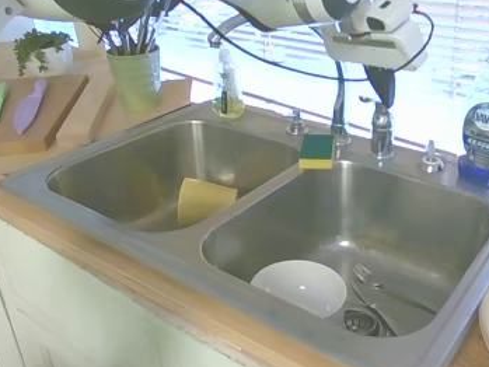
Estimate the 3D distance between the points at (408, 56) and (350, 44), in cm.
12.4
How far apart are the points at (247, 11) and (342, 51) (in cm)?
21.7
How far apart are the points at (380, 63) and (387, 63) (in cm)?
1.6
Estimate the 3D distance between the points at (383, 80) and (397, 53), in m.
0.087
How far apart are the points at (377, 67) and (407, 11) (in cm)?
12.6
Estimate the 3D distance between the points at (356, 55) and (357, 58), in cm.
0.5
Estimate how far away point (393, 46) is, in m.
0.851
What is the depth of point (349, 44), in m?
0.920
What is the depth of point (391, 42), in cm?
84.7
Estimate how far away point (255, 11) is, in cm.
78.3
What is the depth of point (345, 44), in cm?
92.8
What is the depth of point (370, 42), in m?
0.883
